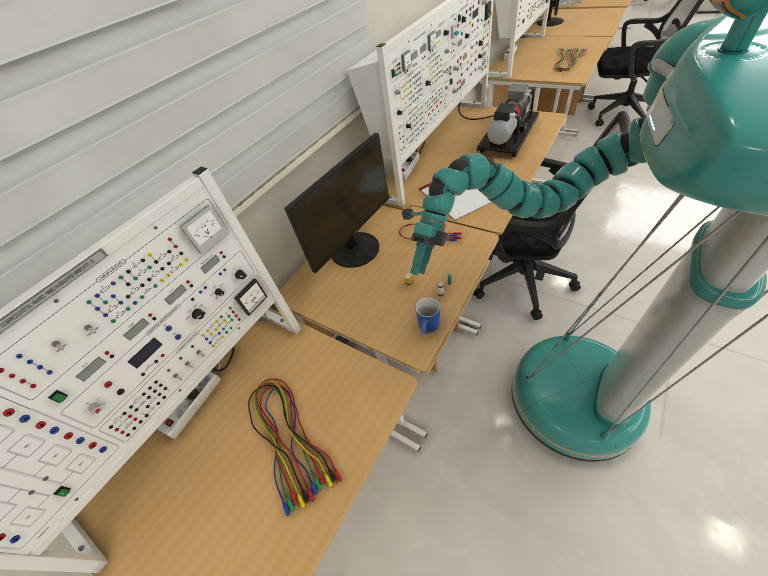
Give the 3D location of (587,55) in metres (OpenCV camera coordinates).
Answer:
(1.395, -1.594, 2.411)

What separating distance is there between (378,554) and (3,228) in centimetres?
156.7

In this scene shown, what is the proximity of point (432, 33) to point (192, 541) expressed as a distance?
1816mm

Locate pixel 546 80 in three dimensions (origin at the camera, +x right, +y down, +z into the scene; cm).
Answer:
(104.3, -133.1, 225.6)

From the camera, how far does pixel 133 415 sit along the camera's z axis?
815mm

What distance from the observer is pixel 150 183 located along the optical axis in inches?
34.02

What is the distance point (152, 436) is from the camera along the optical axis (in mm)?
1078

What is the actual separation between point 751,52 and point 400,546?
1758 mm

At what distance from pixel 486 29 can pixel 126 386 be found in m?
2.148

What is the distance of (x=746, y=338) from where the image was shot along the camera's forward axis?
1756 millimetres

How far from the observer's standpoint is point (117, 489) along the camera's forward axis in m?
0.991

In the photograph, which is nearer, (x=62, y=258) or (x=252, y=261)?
(x=62, y=258)

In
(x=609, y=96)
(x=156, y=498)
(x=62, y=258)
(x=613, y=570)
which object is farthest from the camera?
(x=609, y=96)

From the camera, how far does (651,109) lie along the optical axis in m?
0.713

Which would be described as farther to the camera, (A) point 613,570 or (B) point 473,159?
(A) point 613,570

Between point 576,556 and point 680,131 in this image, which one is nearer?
point 680,131

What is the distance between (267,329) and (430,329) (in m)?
0.591

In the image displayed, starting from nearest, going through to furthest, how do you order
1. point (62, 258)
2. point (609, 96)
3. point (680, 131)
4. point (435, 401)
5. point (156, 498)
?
point (680, 131), point (62, 258), point (156, 498), point (435, 401), point (609, 96)

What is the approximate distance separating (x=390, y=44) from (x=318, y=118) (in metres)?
0.341

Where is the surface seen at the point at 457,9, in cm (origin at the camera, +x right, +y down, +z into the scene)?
(31.1, -117.7, 148.7)

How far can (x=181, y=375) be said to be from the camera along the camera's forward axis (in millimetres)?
892

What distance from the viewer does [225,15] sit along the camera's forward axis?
889 millimetres

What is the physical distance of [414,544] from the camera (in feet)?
4.655
